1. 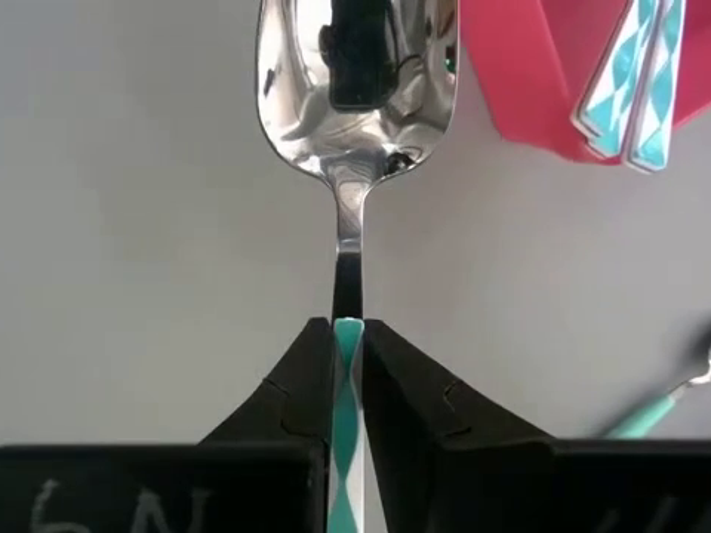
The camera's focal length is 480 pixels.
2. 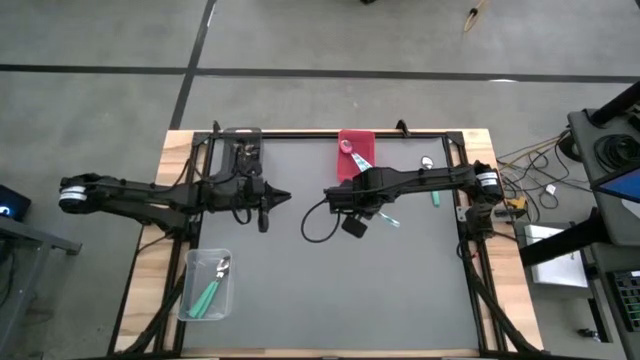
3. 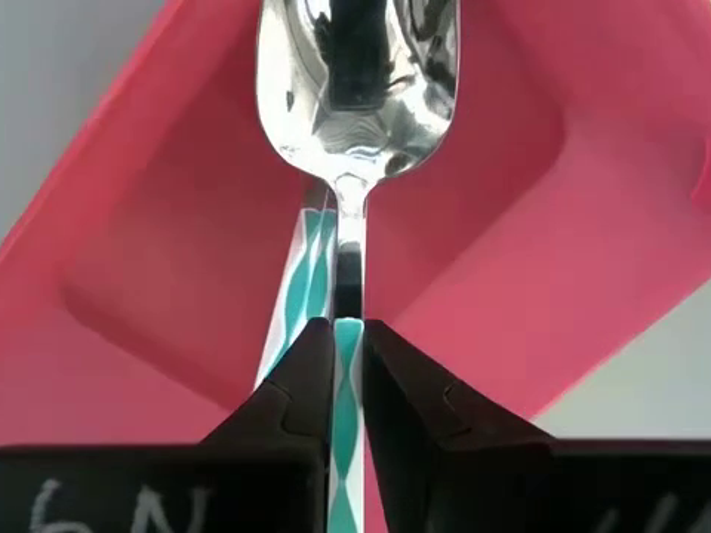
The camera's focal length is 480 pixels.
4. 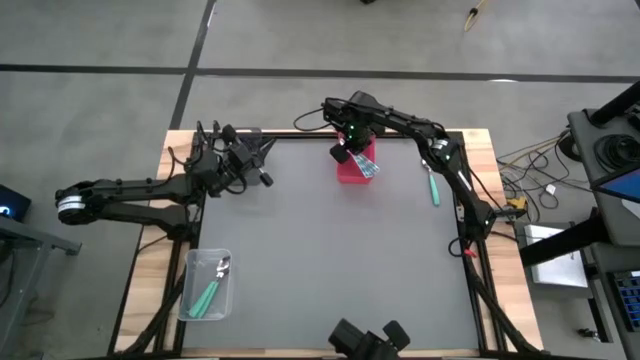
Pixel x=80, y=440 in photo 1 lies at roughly 24.4 cm from the camera.
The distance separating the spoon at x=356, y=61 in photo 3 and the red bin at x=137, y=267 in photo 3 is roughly 11.1 cm.
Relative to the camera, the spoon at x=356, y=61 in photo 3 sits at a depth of 9.8 cm.
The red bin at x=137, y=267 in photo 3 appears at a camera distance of 16.4 cm.
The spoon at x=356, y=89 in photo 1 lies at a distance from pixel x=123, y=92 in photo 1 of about 15.9 cm.
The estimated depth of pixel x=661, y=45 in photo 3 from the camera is 11.4 cm.
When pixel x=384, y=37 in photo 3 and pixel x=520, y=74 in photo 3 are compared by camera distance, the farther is pixel x=520, y=74 in photo 3.
